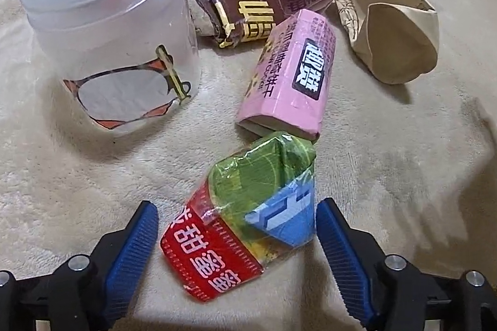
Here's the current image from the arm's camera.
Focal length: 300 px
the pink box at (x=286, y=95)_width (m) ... 0.034
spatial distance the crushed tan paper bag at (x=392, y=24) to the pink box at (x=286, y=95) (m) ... 0.082
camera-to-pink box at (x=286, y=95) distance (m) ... 0.116
